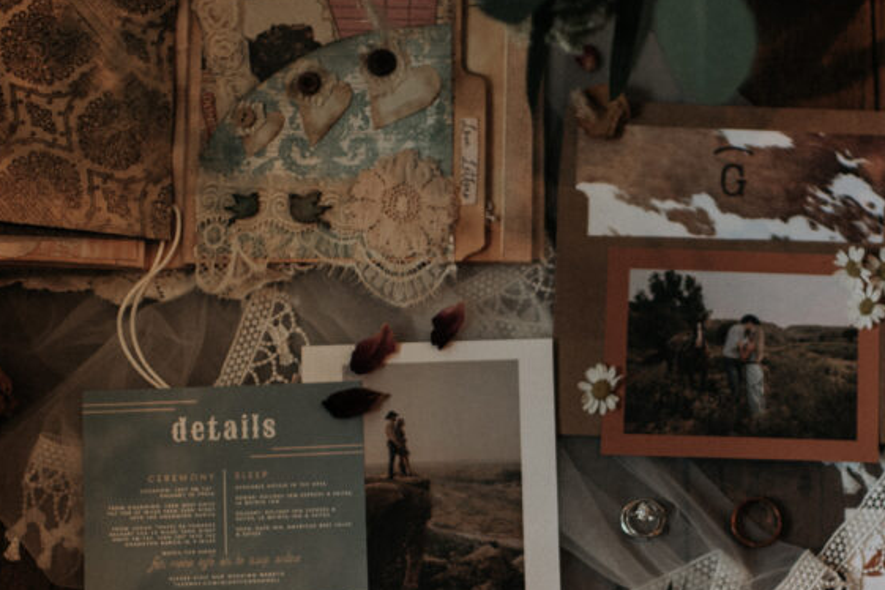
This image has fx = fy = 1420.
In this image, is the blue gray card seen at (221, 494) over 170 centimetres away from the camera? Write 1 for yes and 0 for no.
0
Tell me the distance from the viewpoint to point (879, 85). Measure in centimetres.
73.0 centimetres.
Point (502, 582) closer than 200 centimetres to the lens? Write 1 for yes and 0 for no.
1
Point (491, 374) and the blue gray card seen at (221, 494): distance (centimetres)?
14.7 centimetres.
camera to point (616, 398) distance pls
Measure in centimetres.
70.6 centimetres.
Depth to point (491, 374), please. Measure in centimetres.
71.0 centimetres.
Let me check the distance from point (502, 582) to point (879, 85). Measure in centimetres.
31.9 centimetres.
